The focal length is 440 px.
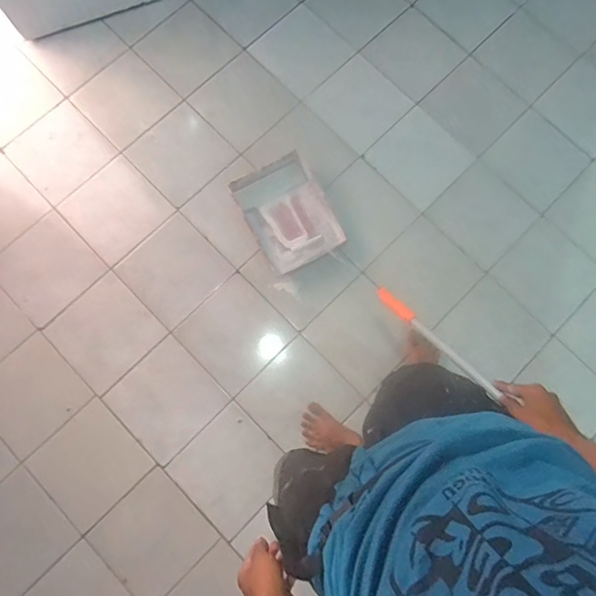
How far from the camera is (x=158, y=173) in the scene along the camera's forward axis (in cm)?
157.3

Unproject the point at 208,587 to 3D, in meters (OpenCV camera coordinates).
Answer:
(-0.275, 0.885, 1.334)

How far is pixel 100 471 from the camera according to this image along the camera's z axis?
1372mm

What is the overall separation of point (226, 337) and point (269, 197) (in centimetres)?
49.7

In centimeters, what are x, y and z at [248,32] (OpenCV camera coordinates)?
(-19.8, -105.2, 173.2)

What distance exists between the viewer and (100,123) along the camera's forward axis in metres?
1.618

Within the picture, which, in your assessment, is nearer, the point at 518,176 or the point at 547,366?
the point at 547,366

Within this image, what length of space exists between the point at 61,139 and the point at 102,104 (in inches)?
7.79

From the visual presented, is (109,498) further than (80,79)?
No

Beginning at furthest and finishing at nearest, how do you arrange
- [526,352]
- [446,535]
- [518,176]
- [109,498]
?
[518,176] > [526,352] > [109,498] > [446,535]

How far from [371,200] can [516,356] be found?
742 millimetres

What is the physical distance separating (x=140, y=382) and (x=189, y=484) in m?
0.360

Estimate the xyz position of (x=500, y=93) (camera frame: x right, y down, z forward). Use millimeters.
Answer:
(762, -771, 1646)

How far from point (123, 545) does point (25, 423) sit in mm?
495

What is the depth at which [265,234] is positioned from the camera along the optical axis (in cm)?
147.5

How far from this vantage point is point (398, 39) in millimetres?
1612

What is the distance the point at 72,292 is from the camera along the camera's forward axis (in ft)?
4.791

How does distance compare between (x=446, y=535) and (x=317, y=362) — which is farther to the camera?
(x=317, y=362)

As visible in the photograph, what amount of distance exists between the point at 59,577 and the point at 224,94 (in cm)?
172.3

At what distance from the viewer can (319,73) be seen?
1.719 metres

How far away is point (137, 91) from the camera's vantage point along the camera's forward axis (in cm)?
163.8

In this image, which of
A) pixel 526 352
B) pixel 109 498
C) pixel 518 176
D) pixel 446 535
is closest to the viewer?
pixel 446 535

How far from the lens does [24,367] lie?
141.7 centimetres
